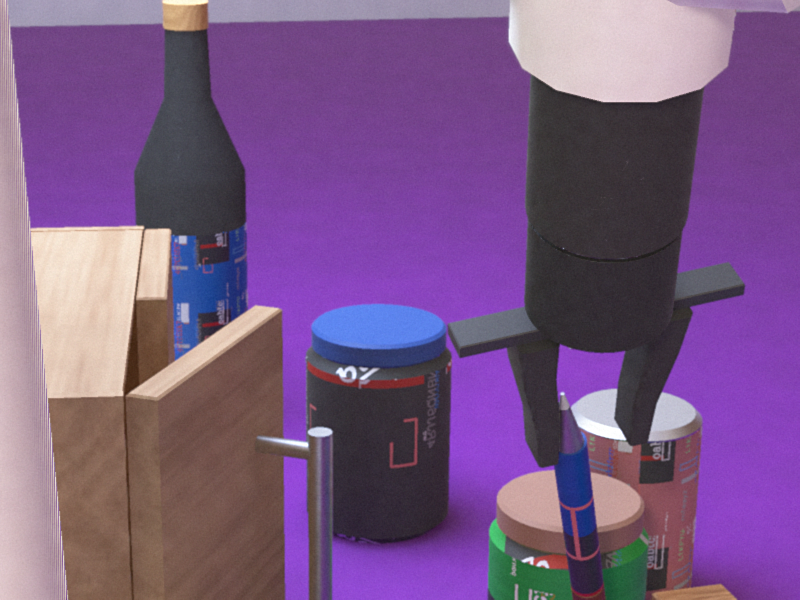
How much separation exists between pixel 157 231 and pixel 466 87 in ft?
5.449

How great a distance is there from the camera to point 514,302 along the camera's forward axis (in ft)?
4.825

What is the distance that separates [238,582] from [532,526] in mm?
145

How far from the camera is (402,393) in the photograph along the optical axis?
97.0 centimetres

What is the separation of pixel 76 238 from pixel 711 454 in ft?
1.628

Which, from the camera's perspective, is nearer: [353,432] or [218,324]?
[353,432]

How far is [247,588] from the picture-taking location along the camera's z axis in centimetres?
75.1

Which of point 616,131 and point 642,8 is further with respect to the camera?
point 616,131

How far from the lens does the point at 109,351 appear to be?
27.32 inches

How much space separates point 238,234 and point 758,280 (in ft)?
2.008

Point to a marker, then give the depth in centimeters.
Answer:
(578,509), 68.5 centimeters

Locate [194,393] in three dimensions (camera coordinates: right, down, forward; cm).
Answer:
(-8.4, 3.8, 67.4)

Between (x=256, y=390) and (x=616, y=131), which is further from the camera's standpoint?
(x=256, y=390)

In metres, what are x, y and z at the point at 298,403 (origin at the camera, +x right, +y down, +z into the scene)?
(-0.075, 0.077, 1.227)

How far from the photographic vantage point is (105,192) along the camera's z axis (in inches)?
72.50

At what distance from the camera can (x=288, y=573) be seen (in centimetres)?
96.4

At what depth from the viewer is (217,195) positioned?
110.4 centimetres

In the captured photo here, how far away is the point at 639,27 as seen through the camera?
50.0 centimetres
